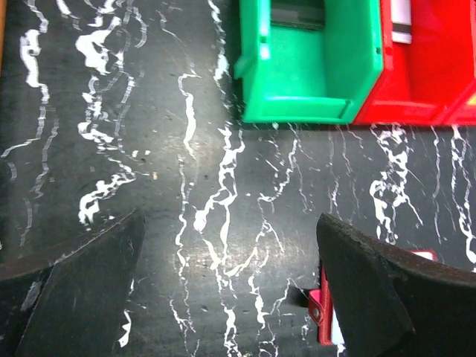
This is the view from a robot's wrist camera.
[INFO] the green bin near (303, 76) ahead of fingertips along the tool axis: 22.0 centimeters
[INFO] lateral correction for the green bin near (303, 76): right
